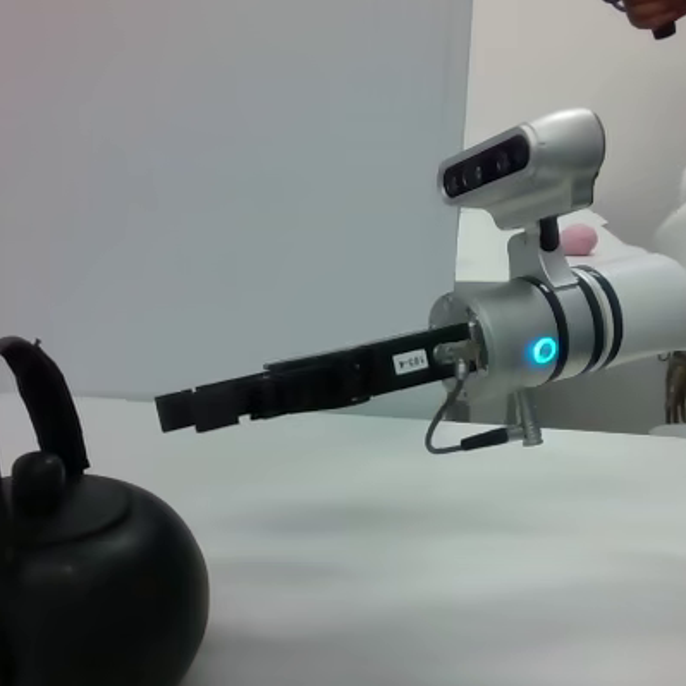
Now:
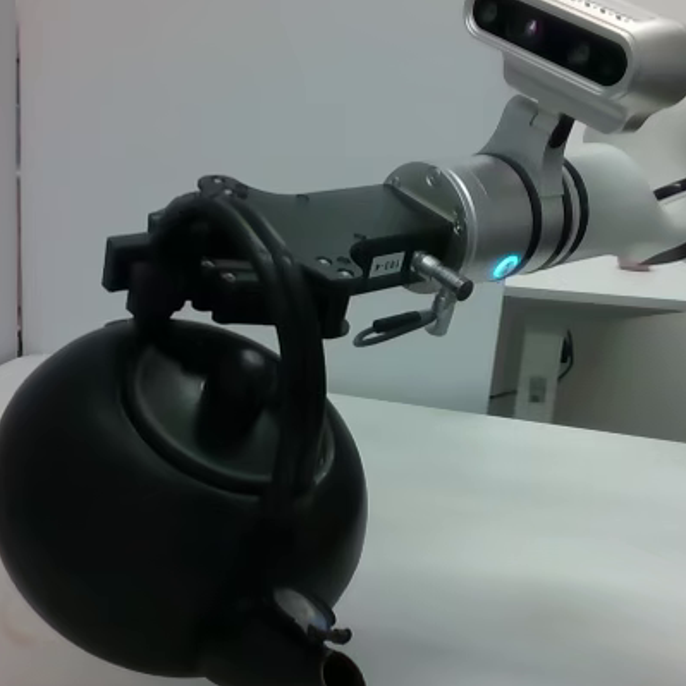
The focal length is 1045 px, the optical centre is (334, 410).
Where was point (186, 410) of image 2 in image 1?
moved
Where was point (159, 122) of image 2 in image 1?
[96, 150]
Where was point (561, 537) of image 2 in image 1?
[528, 543]
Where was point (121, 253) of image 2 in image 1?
moved
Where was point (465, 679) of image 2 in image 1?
out of view
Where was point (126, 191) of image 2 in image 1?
[67, 221]
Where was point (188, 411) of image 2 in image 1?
moved
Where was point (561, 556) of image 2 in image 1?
[530, 563]
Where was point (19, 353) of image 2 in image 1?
out of view
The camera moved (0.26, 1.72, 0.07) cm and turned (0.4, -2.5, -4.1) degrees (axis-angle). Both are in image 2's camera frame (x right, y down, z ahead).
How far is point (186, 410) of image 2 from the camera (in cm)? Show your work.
In image 1: it moved, so can't triangulate
Depth by eye ≈ 31.7 cm
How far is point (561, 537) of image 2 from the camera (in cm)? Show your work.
In image 1: (528, 543)
Lens distortion: small
Without the rotation = (528, 543) rotated by (-0.4, 2.5, 4.1) degrees = (565, 567)
Shift in y = 567 - 537 = 30 px
Pixels from centre = 567 - 410 = 157 px
Depth = (focal length * move down - pixels from centre * move ahead) / shift = (1045 * 1.72 - 157 * 0.07) / 30 = (1797.4 - 10.99) / 30 = 1786.41 / 30 = 59.5 cm
